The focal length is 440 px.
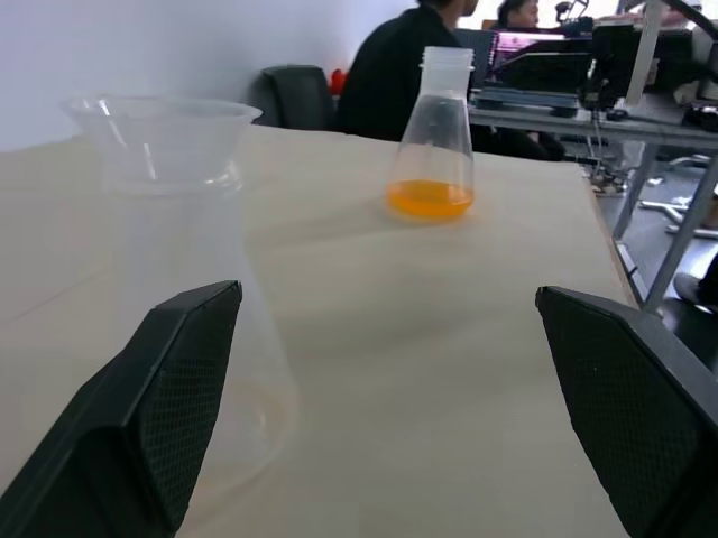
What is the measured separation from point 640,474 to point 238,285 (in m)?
0.084

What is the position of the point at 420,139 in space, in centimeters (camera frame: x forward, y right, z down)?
(41.3, 5.6, -12.3)

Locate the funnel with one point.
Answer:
(158, 140)

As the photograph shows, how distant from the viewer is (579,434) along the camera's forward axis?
83mm

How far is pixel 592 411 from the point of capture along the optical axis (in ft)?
0.257

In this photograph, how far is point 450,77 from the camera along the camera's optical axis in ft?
1.266

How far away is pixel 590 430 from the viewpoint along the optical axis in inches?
3.11

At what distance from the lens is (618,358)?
0.236 feet

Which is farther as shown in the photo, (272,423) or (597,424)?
(272,423)

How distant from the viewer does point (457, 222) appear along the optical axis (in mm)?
467

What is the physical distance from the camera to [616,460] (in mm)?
71

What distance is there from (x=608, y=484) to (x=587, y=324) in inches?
1.08

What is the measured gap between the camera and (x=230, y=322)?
0.095 metres

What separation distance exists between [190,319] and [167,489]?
2.5cm

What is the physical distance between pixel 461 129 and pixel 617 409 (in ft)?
1.228

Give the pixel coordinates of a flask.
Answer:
(434,140)

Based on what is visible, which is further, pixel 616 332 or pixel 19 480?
pixel 616 332

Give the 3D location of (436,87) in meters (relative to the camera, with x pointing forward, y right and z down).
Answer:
(0.393, 0.069, -0.164)

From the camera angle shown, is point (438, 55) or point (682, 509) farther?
point (438, 55)
